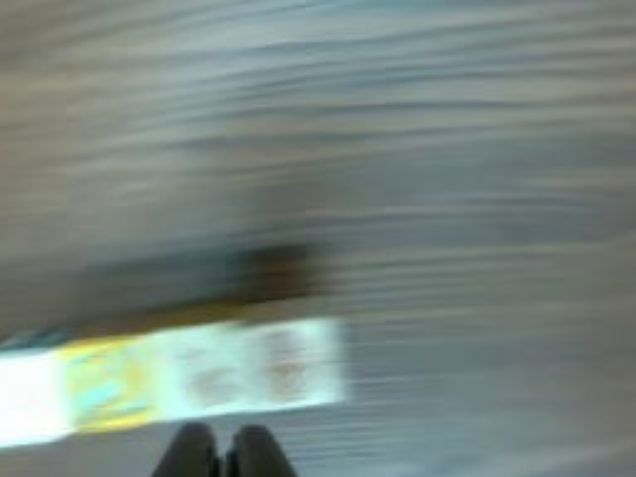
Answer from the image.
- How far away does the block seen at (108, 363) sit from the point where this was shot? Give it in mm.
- around 264 mm
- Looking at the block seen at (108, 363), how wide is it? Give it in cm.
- around 2.8 cm
